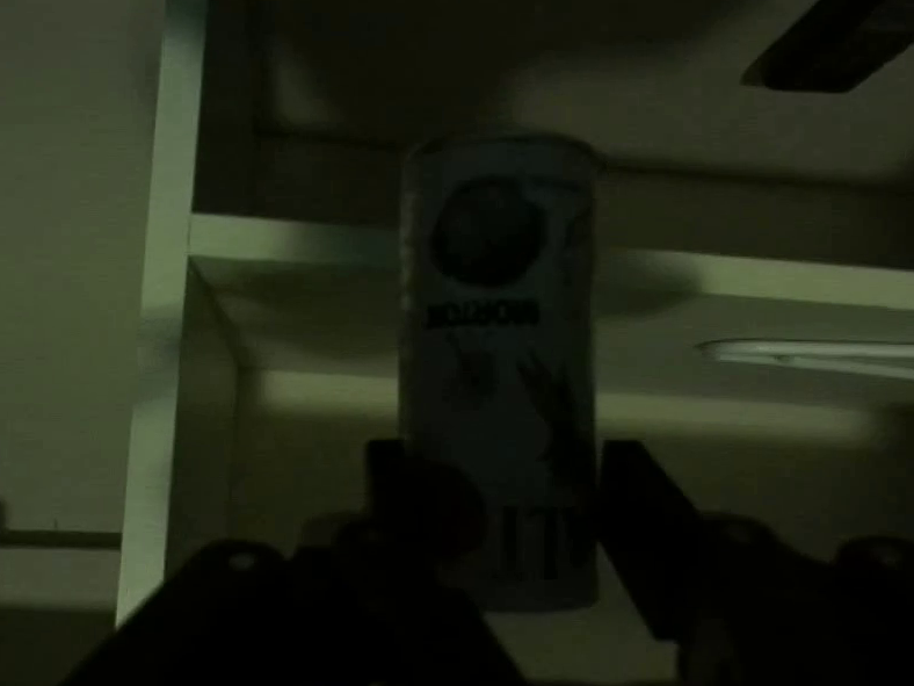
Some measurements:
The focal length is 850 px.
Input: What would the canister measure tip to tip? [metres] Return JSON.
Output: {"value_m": 0.087}
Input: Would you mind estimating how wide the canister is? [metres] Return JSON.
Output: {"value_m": 0.037}
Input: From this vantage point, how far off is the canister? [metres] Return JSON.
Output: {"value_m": 0.156}
